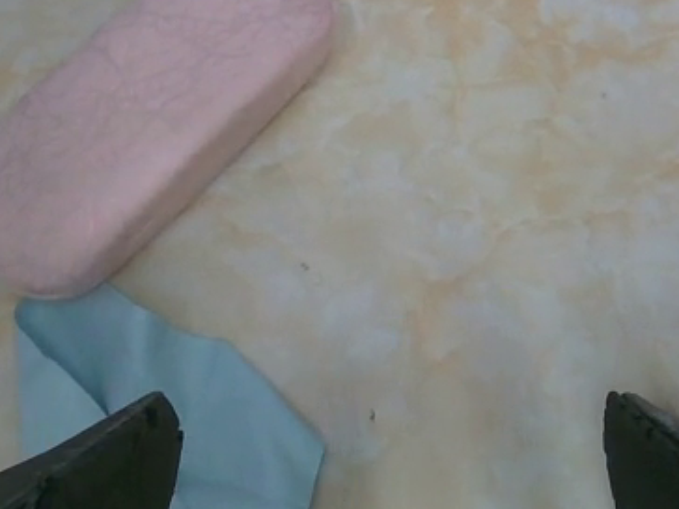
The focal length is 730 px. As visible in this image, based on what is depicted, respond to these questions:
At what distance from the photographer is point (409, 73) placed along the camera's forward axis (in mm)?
296

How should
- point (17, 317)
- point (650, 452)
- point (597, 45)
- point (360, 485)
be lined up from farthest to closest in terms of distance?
point (597, 45)
point (17, 317)
point (360, 485)
point (650, 452)

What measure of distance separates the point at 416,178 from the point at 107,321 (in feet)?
0.404

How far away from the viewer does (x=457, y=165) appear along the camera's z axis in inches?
11.00

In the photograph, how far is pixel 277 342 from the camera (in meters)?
0.257

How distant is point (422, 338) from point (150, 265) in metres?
0.103

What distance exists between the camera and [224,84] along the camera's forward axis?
0.260 meters

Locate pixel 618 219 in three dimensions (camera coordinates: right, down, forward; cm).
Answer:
(10.4, -1.3, 26.7)

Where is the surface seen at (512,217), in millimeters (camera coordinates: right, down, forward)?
(64, -14, 270)

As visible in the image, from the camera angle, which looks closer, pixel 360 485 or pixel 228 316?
pixel 360 485

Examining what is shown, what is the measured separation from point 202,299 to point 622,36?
7.77 inches

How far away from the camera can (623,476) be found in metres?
0.130

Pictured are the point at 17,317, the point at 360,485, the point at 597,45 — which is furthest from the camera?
the point at 597,45

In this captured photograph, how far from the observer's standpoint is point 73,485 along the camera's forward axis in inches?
3.99

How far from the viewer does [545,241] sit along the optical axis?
0.266m

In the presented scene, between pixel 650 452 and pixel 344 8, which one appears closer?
pixel 650 452

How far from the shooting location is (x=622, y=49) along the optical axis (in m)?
0.295

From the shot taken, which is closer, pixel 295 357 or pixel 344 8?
pixel 295 357

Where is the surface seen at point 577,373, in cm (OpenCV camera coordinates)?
(8.3, 4.1, 24.6)

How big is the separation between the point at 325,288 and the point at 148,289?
64 millimetres

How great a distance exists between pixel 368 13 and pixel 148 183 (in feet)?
0.398

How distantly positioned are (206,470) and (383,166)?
5.05 inches

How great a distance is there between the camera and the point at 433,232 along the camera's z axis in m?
0.270
